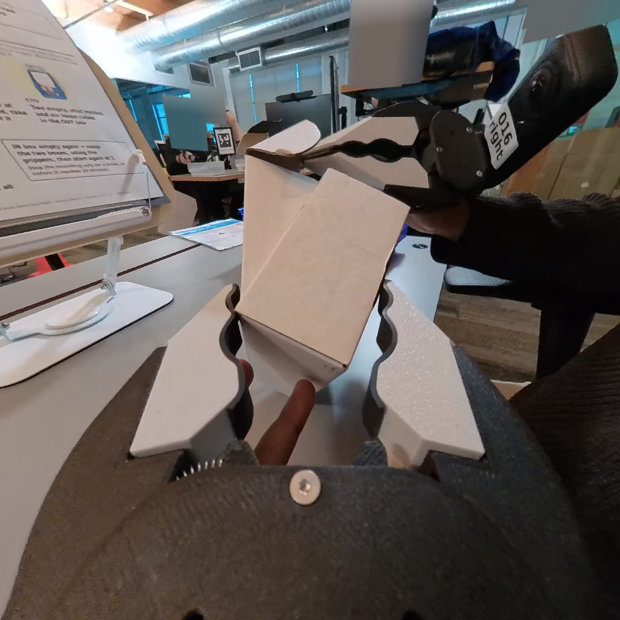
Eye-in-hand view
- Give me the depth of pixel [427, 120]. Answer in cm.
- Looks like 21.7 cm.
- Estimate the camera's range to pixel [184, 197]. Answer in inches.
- Looks like 100.3 in.
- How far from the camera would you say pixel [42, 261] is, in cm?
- 244.9 cm.
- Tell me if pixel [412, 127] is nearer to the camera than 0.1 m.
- No.
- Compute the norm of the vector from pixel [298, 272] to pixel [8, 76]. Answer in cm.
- I'd say 40.9 cm.
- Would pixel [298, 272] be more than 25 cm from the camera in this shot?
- No.
